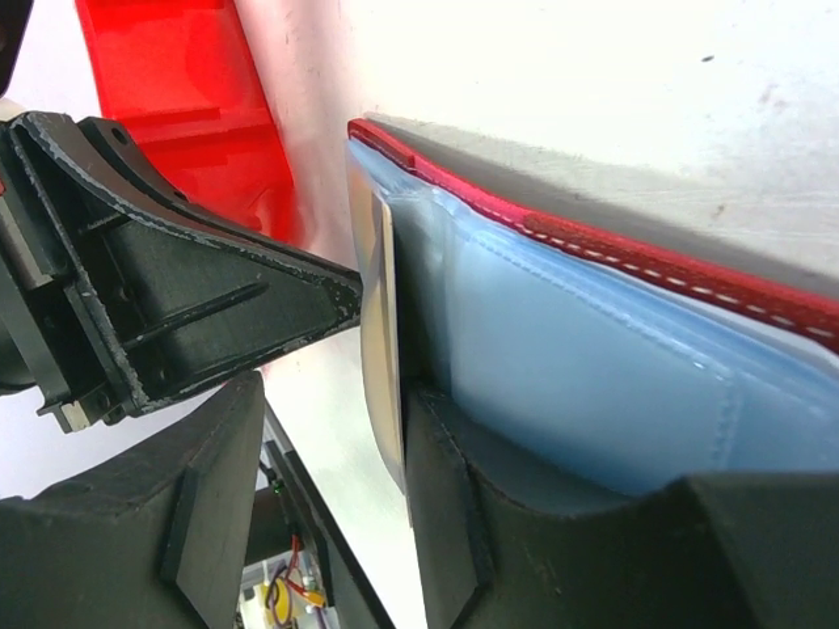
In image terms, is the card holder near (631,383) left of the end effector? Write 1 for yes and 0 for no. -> 0
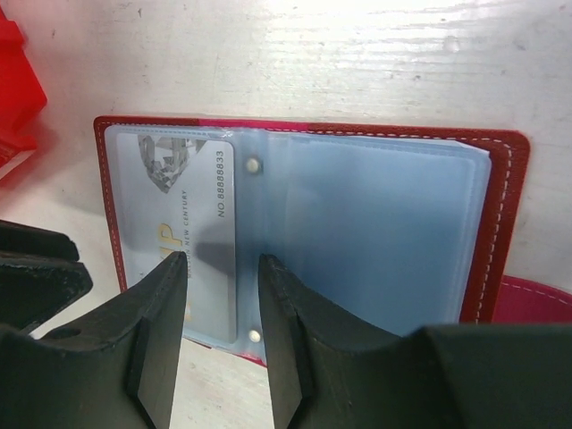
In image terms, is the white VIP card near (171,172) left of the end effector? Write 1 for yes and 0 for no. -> 1
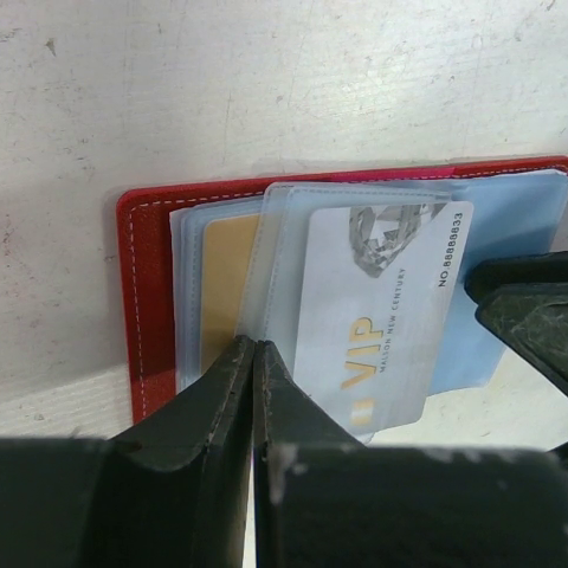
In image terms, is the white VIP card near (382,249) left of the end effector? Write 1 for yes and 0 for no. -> 0
